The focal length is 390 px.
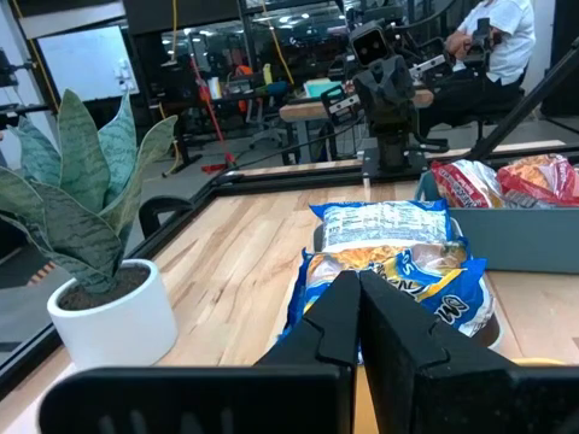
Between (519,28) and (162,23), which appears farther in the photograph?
(162,23)

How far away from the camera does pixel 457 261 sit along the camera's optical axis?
0.807 ft

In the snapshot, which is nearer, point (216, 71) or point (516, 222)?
point (516, 222)

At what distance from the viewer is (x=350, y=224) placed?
1.171 feet

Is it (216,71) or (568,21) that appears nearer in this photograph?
(568,21)

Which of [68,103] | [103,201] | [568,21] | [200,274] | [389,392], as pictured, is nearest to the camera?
[389,392]

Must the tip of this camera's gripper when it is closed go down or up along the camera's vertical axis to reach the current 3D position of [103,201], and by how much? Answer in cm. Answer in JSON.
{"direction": "up", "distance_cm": 3.3}

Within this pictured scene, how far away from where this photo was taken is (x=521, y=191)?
36.5 centimetres

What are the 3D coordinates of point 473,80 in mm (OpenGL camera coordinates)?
(1014, 755, -2076)

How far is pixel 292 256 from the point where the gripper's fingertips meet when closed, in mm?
421

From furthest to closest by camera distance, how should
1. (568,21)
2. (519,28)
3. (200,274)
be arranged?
(568,21), (519,28), (200,274)

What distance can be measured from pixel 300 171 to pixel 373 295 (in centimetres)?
76.6

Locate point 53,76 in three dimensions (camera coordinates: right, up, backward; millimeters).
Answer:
(-3026, 1810, -5250)

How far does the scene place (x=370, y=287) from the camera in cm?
9.1

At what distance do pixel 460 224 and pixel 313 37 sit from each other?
4439 millimetres

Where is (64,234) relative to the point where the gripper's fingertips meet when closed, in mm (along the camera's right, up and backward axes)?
(-195, 6, -211)

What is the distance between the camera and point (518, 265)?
0.390 meters

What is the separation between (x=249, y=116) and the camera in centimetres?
484.7

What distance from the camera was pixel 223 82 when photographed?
15.055 ft

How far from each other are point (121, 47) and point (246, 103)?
1.782 metres

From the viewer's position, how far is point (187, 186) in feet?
13.047

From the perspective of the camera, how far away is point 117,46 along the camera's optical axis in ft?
16.545

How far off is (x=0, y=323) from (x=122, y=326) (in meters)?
2.381

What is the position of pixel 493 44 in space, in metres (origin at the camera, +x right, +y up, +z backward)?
(1.079, 0.915, -1.978)

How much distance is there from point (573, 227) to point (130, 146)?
427 millimetres

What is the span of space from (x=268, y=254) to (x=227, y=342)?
0.179m

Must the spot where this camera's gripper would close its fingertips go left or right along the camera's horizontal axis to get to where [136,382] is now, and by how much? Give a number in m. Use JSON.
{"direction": "left", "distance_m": 0.032}
